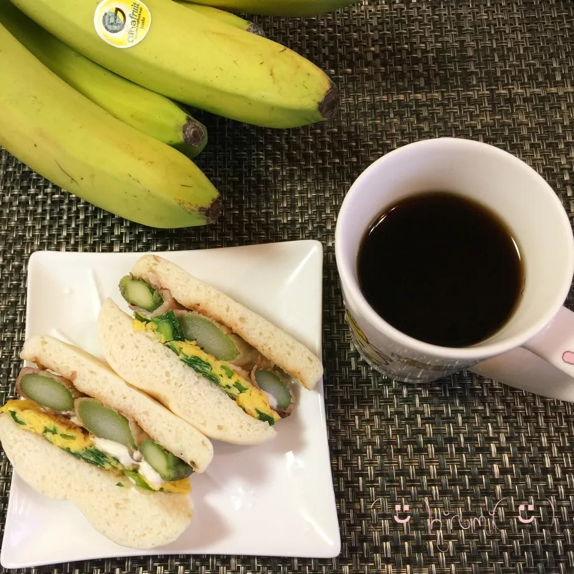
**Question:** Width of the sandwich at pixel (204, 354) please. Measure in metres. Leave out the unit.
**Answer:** 0.058

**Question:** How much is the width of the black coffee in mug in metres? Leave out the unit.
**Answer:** 0.070

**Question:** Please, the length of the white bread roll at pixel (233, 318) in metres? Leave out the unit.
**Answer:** 0.101

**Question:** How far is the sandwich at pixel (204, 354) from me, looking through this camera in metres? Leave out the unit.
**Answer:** 0.364

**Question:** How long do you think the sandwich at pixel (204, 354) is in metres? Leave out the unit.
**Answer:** 0.099

